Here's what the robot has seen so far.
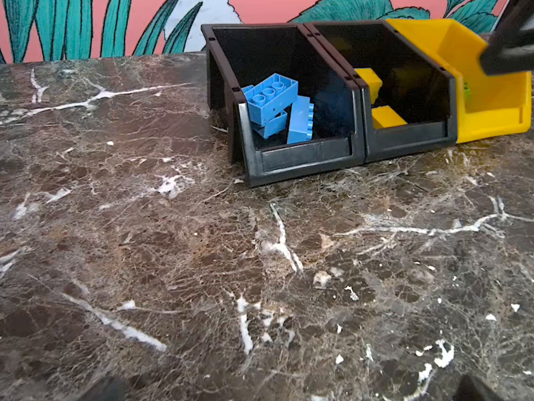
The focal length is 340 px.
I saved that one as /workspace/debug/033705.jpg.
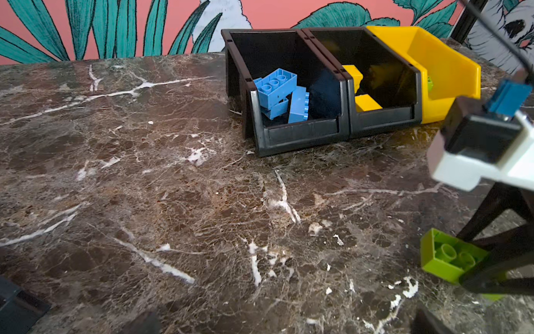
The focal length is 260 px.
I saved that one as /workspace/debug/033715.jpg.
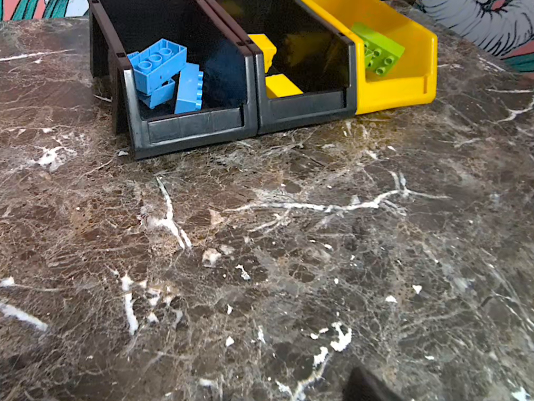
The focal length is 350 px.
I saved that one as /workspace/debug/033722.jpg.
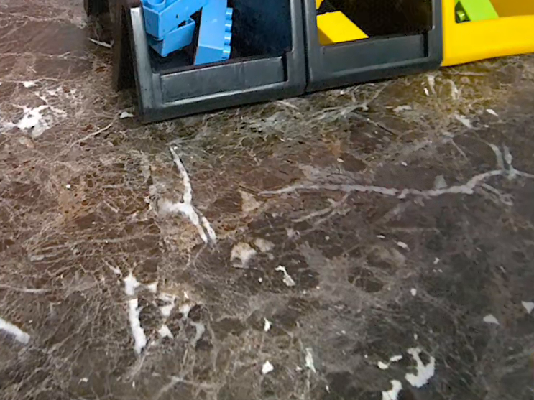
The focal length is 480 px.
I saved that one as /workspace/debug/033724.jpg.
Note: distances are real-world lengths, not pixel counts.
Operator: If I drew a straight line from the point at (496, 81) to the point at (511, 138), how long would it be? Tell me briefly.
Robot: Somewhere around 0.068 meters.
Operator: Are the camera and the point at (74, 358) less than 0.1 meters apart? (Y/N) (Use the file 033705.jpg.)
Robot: N
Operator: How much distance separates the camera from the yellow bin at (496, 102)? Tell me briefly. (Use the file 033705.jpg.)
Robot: About 0.419 meters.
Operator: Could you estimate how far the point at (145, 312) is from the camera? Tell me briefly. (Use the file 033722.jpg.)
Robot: About 0.227 meters.
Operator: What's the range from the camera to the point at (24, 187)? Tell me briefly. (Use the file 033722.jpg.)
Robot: Approximately 0.245 meters.
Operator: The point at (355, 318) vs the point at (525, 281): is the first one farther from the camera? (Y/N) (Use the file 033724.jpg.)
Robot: N
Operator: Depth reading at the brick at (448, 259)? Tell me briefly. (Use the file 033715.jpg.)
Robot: 0.209 meters or so.
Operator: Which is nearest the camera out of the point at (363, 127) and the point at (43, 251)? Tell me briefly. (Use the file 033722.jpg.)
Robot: Going with the point at (43, 251).
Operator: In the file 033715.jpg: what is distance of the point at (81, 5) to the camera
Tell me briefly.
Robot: 0.415 meters from the camera.
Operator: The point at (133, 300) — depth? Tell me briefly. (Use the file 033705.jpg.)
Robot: The camera is 0.247 meters from the point at (133, 300).
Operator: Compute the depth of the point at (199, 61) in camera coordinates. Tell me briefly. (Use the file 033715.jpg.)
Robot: Roughly 0.461 meters.
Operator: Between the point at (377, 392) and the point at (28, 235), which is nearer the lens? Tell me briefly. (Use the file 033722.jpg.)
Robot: The nearer one is the point at (377, 392).
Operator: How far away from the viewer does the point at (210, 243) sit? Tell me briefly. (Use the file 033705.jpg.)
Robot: It's about 0.284 meters away.
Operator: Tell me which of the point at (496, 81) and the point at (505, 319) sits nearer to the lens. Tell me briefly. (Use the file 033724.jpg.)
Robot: Pretty sure it's the point at (505, 319).
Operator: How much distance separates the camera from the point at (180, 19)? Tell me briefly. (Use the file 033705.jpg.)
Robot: Approximately 0.497 meters.
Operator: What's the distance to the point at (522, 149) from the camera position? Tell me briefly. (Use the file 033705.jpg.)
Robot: 0.418 meters from the camera.
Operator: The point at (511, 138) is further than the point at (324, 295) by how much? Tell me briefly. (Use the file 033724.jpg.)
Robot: Just about 0.129 meters.
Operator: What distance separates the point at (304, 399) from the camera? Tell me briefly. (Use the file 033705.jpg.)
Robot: The point at (304, 399) sits about 0.214 meters away.
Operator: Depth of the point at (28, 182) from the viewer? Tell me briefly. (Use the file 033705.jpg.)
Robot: Its depth is about 0.310 meters.
